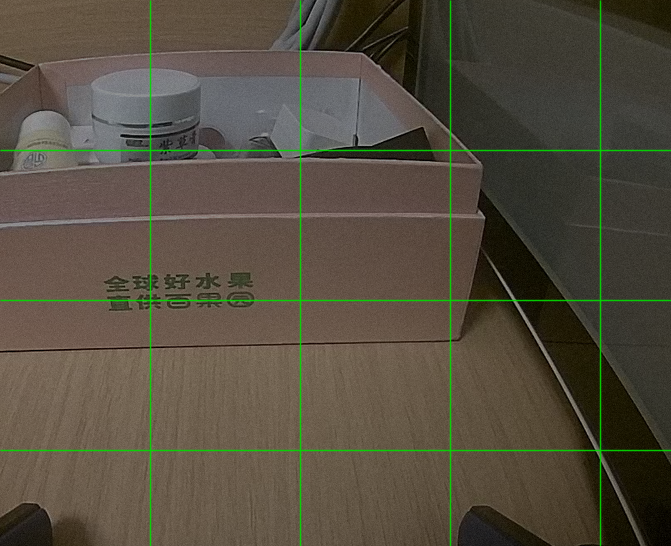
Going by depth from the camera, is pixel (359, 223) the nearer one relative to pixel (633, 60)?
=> No.
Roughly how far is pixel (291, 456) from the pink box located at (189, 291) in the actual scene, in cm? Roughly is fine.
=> They're about 6 cm apart.
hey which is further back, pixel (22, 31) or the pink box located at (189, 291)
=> Pixel (22, 31).
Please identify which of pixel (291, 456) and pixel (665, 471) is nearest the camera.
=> Pretty sure it's pixel (665, 471).
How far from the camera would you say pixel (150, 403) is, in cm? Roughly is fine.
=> 18 cm from the camera.
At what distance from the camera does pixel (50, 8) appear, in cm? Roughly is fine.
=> It's 37 cm away.
